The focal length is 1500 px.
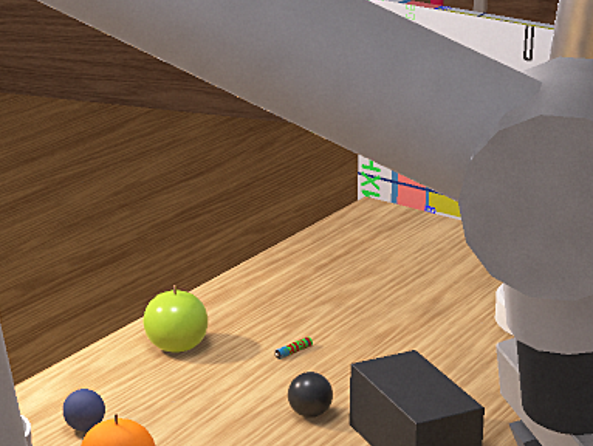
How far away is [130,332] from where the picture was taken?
5.186 feet

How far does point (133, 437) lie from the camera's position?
1270mm

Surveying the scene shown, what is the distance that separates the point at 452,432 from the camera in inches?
50.87

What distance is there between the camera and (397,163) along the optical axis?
62.2cm

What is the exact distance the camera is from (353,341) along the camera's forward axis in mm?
1562

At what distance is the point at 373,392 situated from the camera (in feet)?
4.391

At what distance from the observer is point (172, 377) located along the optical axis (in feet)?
4.881

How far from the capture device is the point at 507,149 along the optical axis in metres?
0.582
